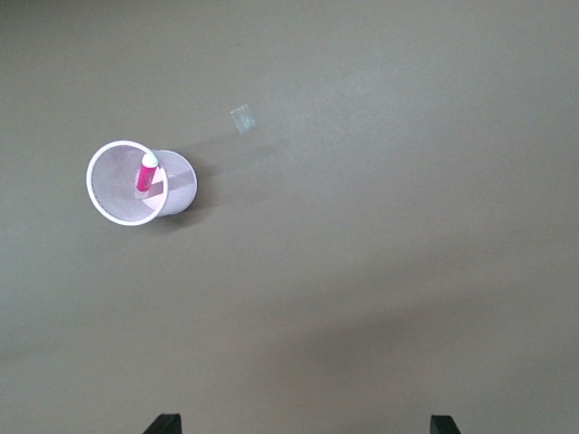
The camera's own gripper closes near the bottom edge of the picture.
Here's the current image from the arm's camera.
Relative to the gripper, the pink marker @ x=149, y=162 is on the left.
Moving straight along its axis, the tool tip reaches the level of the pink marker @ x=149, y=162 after 28 cm.
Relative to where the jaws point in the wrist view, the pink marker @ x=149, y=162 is 14 cm up.
